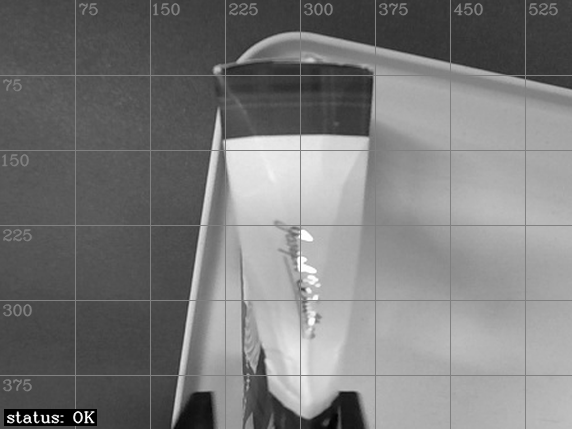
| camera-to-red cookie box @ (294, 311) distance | 5.0 inches. |
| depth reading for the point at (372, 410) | 9.6 inches. |
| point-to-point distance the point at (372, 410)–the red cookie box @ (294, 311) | 5.7 inches. |
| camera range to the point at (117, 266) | 9.4 inches. |
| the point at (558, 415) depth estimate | 9.6 inches. |
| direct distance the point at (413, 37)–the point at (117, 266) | 6.8 inches. |
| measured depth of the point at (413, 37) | 8.8 inches. |
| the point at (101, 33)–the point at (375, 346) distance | 7.5 inches. |
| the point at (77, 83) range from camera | 9.0 inches. |
